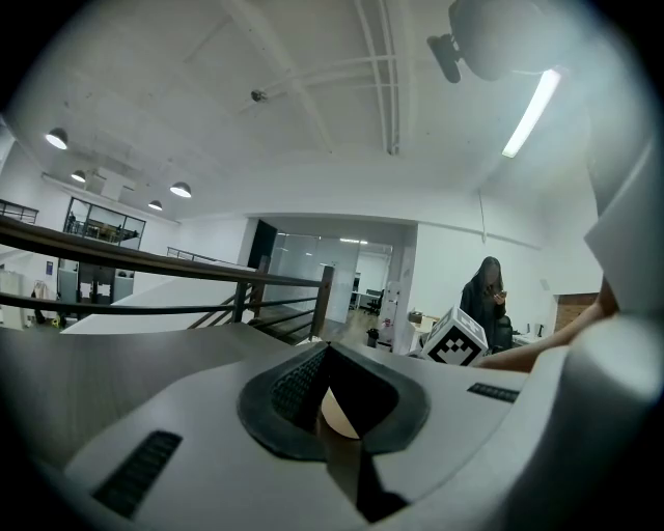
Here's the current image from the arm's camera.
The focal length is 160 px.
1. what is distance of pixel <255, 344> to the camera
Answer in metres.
0.601 metres.
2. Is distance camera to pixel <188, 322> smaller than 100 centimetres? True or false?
False.
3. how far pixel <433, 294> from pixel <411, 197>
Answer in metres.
1.475 metres.
